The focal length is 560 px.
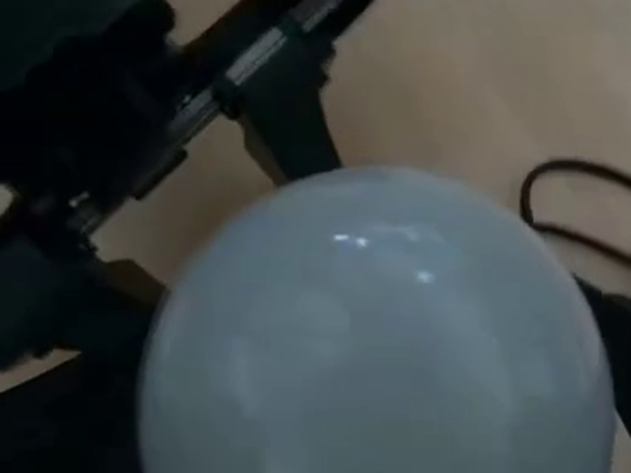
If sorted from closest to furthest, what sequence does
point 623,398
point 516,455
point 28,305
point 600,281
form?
point 516,455 < point 623,398 < point 28,305 < point 600,281

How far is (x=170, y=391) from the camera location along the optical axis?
0.076m

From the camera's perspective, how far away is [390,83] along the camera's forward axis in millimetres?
228

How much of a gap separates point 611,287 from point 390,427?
171 mm

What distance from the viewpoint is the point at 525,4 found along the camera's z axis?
0.761 feet

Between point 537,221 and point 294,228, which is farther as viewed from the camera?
point 537,221

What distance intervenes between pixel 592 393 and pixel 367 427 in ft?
0.106

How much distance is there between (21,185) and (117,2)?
63 millimetres

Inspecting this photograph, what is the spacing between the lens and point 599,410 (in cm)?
7.6

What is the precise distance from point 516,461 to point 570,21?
0.217m

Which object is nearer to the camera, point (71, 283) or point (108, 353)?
point (108, 353)

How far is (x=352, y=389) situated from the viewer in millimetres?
72

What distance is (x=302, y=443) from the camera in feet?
0.234

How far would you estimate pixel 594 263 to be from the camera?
0.686ft

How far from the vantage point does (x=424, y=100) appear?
0.739 feet

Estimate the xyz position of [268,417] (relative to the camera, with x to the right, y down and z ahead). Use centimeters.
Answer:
(-0.6, 2.3, 7.2)

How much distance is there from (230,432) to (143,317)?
0.074 meters

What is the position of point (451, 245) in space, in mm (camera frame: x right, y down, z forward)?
(19, 1, 76)

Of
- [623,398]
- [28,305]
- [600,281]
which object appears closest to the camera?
[623,398]

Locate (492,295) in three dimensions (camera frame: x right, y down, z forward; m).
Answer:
(0.024, 0.008, 0.075)

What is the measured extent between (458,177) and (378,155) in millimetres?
33

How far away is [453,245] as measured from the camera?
0.076 metres
